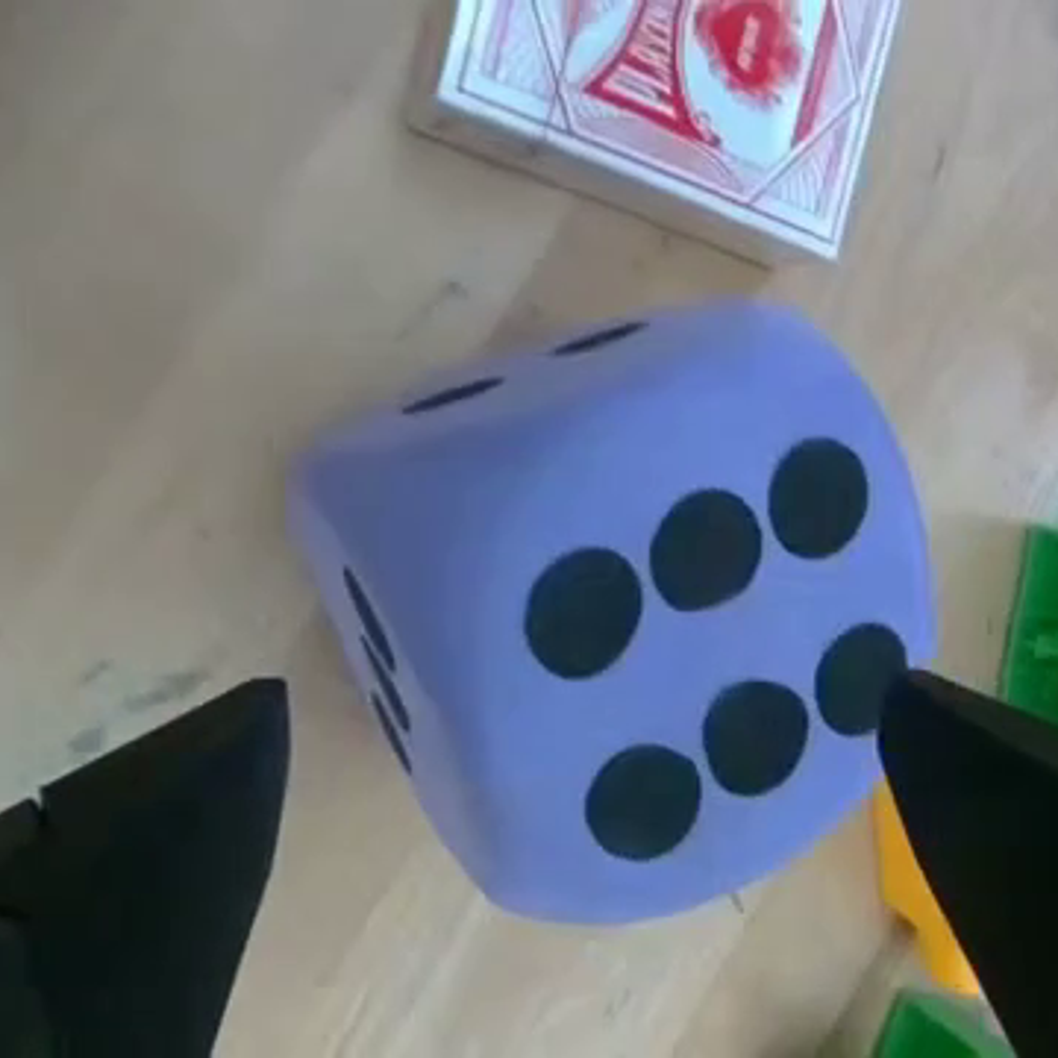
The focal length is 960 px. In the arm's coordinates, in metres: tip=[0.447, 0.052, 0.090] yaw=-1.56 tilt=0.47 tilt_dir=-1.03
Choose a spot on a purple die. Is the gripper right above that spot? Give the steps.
Purple die: pixel (618, 692)
Going straight down, the gripper lands at: (537, 680)
Offset right in the picture ≈ 0.011 m
Offset up in the picture ≈ -0.003 m
Picture right, in the arm's axes = (cos(yaw), sin(yaw)) = (cos(-1.56), sin(-1.56)) = (0.011, -1.000)
Picture up, in the arm's axes = (-sin(yaw), cos(yaw)) = (1.000, 0.011)
Move = offset right × picture right + offset up × picture up = 0.011 × (0.011, -1.000) + (-0.003) × (1.000, 0.011) = (-0.003, -0.011) m
New position = tip + move = (0.447, 0.052) + (-0.003, -0.011) = (0.444, 0.041) m
Distance to move = √((-0.003)² + (-0.011)²) = 0.011 m
Lined up (within 0.02 m)? 0.011 < 0.02, so yes
